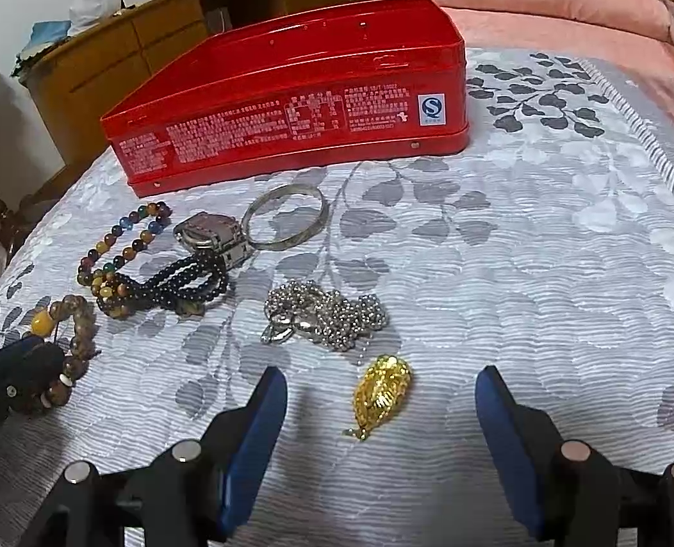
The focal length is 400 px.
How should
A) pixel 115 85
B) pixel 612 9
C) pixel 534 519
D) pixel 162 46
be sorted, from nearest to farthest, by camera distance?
1. pixel 534 519
2. pixel 612 9
3. pixel 115 85
4. pixel 162 46

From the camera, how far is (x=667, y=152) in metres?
0.186

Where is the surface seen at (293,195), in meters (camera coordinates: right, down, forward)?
(-0.025, -0.044, 0.221)

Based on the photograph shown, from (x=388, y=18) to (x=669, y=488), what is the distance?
1.400 feet

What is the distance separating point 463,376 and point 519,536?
0.191ft

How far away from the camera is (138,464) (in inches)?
4.94

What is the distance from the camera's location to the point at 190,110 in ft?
0.699

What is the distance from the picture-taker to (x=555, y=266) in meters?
0.148

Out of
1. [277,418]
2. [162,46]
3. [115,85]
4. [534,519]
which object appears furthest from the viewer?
[162,46]

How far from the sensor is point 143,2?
154.8 cm

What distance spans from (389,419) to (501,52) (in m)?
0.393

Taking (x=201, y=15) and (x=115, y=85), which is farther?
(x=201, y=15)

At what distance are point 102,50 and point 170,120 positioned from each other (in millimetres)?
1480

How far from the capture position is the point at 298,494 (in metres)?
0.110

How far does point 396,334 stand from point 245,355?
0.060 m

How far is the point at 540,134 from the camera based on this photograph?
0.720 feet

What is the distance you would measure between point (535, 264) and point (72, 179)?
80.63 inches

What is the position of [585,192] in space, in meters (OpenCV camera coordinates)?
(0.129, -0.044, 0.175)

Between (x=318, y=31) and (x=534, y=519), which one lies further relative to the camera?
(x=318, y=31)

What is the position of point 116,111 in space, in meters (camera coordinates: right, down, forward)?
(-0.167, -0.119, 0.243)

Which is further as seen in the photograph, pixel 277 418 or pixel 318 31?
pixel 318 31

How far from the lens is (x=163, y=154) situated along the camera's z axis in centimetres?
23.8

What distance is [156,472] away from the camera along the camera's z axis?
0.066m
